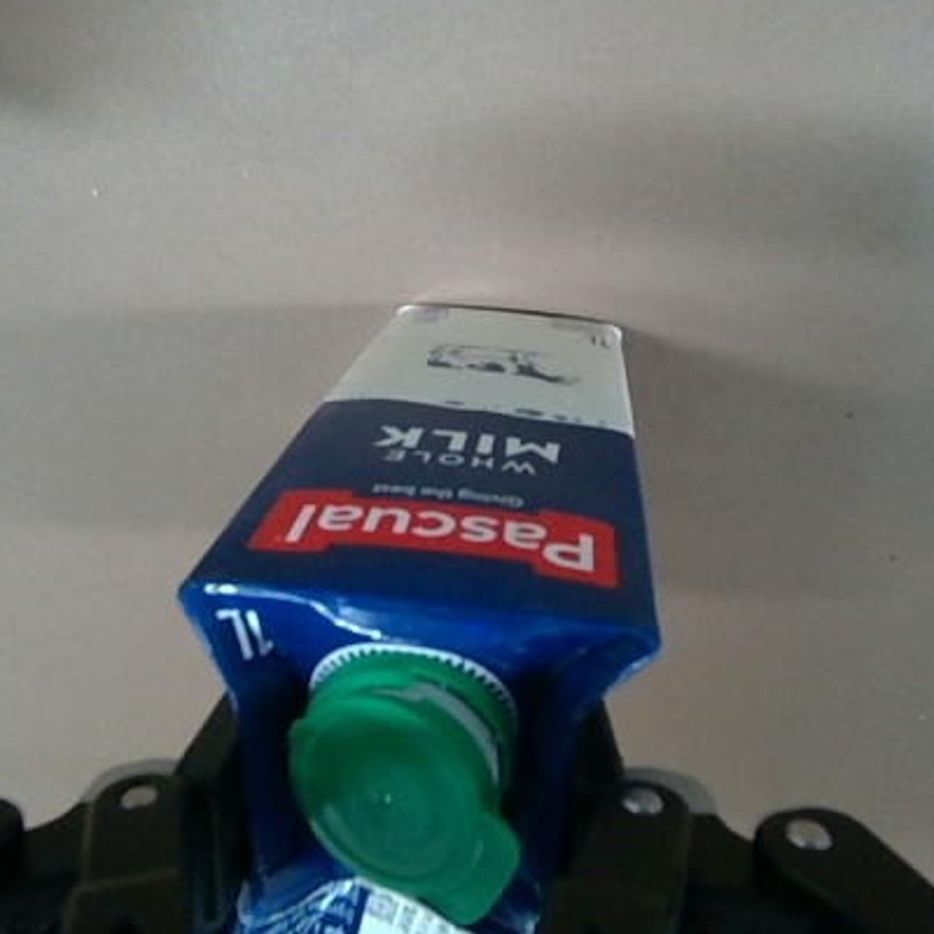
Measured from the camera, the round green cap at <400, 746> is 11.5 cm away.
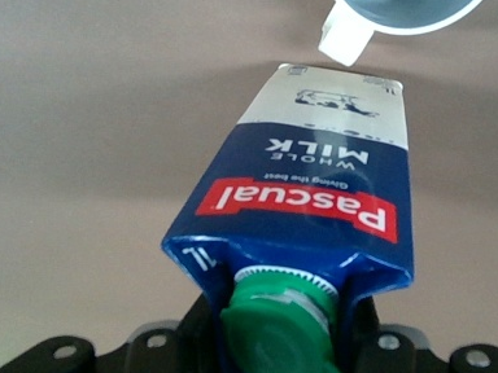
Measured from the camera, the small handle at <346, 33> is 23.2 cm away.
